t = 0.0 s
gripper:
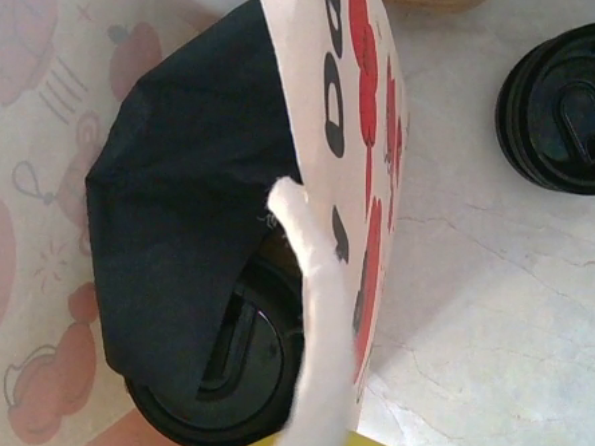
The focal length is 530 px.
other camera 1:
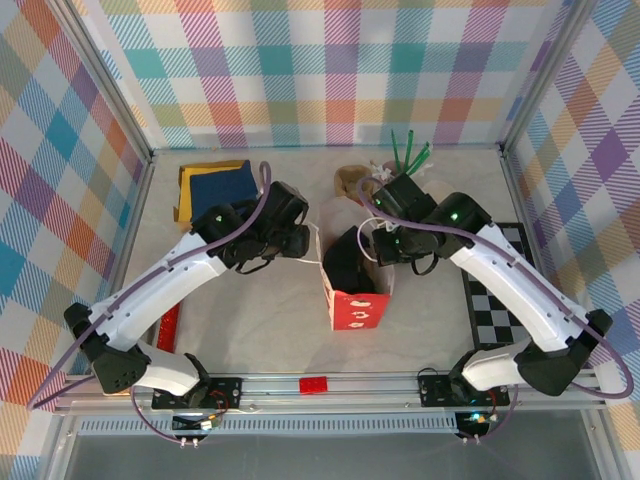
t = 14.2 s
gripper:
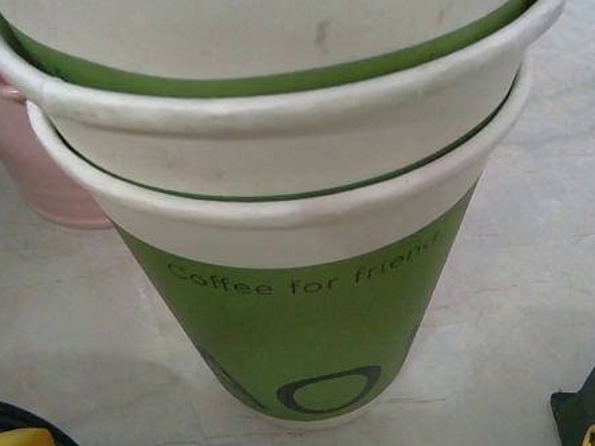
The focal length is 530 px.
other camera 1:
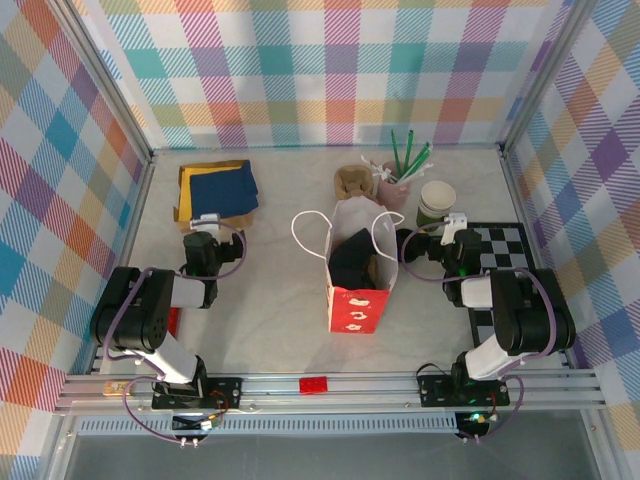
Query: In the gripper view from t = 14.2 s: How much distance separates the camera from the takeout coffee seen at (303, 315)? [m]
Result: The distance between the lens and the takeout coffee seen at (303, 315) is 0.094 metres.
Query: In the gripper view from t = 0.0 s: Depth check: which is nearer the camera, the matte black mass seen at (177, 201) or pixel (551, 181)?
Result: The nearer to the camera, of the matte black mass seen at (177, 201) and pixel (551, 181), is the matte black mass seen at (177, 201).
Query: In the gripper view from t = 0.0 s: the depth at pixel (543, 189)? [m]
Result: Seen from the camera, pixel (543, 189) lies at a depth of 0.326 metres.
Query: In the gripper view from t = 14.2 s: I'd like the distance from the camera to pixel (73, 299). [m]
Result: The range from the camera to pixel (73, 299) is 0.199 metres.
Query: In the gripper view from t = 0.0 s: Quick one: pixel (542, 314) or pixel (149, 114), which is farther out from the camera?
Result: Checking pixel (149, 114) against pixel (542, 314), the farther from the camera turns out to be pixel (542, 314).
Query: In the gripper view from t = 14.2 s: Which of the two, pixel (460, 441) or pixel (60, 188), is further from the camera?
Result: Between pixel (460, 441) and pixel (60, 188), the more distant from the lens is pixel (60, 188).
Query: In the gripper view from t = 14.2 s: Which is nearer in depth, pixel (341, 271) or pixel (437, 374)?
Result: Pixel (341, 271) and pixel (437, 374) differ in depth, and the closer of them is pixel (341, 271).
